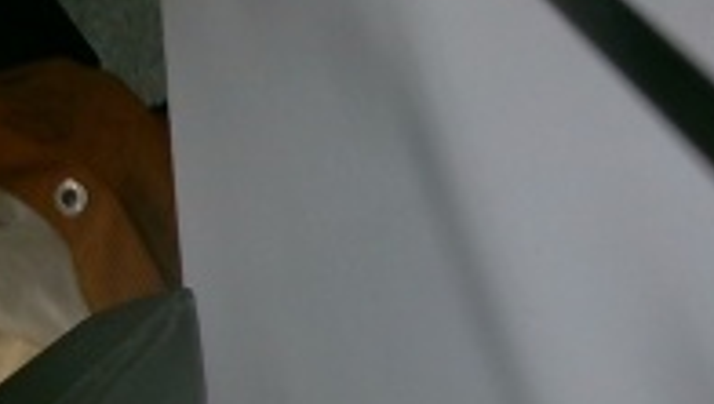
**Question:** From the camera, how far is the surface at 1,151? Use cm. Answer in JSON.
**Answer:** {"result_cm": 30.2}

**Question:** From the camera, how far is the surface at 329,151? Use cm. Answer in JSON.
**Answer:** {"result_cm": 22.4}

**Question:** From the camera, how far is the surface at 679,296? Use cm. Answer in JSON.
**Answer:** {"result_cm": 17.2}

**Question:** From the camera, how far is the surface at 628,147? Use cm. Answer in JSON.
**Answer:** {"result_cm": 19.2}

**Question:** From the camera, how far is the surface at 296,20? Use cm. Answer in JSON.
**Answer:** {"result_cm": 24.9}

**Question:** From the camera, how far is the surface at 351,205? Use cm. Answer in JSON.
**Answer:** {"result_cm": 21.4}

